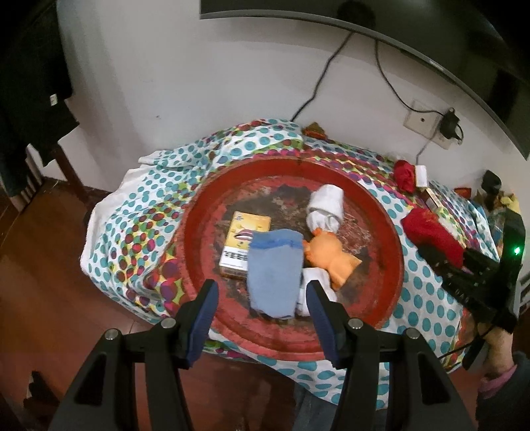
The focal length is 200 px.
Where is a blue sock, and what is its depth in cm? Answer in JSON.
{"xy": [275, 252], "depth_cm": 22.1}
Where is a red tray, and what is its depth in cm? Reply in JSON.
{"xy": [275, 187], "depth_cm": 35.8}
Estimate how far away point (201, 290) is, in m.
0.103
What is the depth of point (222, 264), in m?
0.234
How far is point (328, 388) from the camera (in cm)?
22.0
